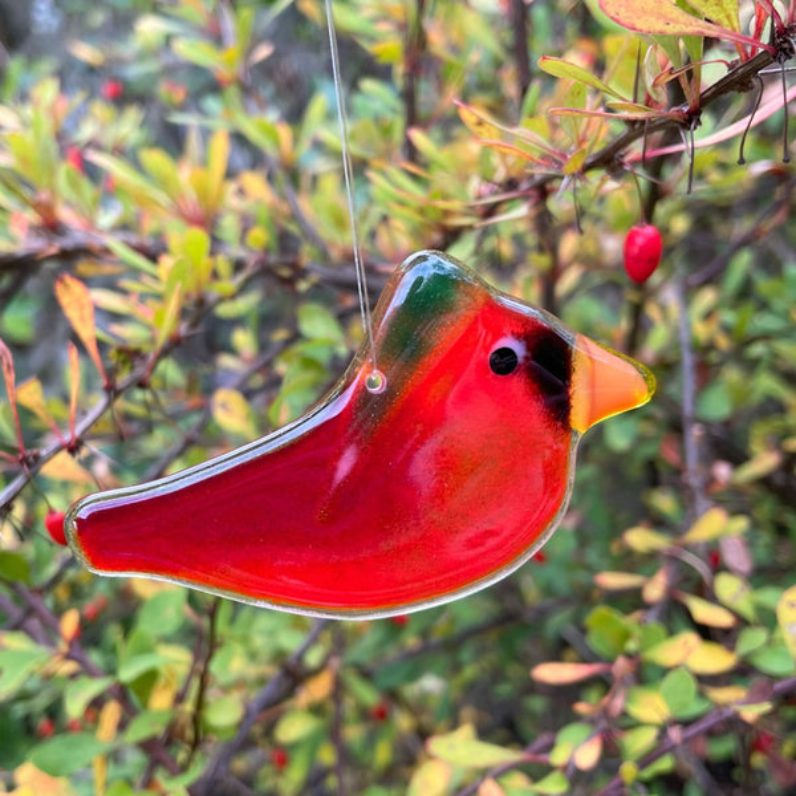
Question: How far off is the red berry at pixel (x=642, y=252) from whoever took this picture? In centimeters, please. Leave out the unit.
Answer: 21.5

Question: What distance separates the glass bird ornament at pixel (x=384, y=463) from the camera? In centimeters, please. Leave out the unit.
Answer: 20.0

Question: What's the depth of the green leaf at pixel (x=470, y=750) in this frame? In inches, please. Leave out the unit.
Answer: 9.6

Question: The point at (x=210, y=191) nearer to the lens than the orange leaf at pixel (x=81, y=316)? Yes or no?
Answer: No.

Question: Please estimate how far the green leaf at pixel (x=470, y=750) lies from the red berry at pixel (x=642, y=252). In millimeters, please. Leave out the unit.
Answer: 113

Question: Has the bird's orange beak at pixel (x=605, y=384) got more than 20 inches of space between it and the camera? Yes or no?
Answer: No.

